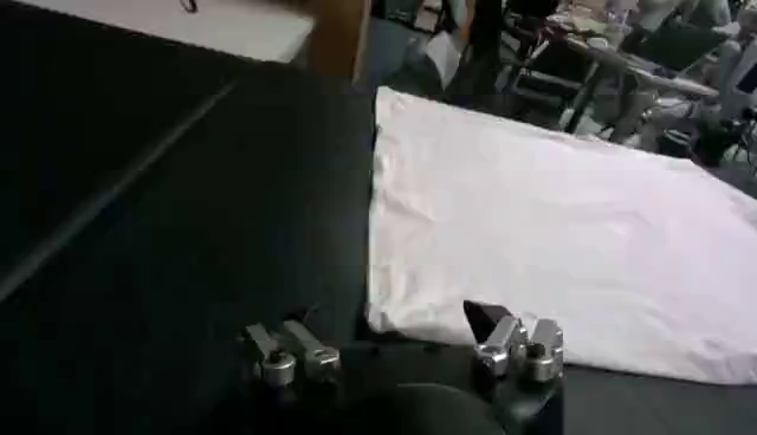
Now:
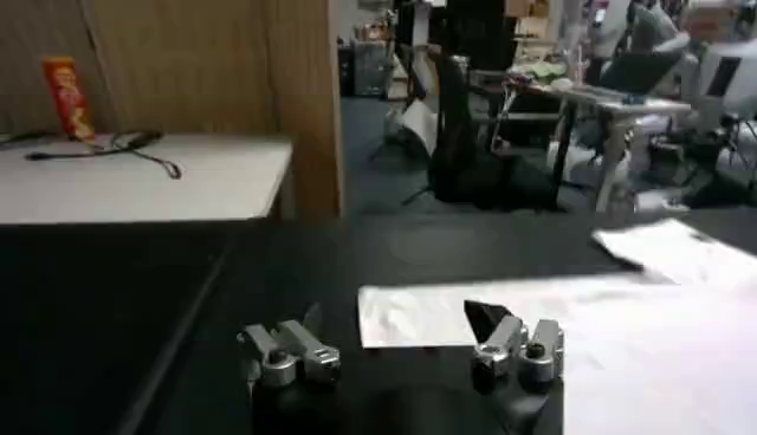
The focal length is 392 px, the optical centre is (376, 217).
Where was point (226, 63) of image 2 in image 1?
out of view
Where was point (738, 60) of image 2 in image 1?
out of view
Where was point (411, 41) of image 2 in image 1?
out of view
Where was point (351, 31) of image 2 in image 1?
out of view
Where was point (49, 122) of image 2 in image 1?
out of view
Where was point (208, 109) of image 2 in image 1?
out of view
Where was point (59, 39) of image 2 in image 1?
out of view
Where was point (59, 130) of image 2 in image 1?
out of view
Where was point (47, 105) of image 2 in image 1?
out of view
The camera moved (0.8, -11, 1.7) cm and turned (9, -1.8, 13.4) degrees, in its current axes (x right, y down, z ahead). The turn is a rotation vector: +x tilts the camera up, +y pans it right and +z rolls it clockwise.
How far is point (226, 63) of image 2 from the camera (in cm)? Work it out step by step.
Same point in image 1: out of view, so can't triangulate
Depth ≈ 128.6 cm
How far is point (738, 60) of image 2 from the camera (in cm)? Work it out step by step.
Same point in image 1: out of view, so can't triangulate
Depth ≈ 162.9 cm
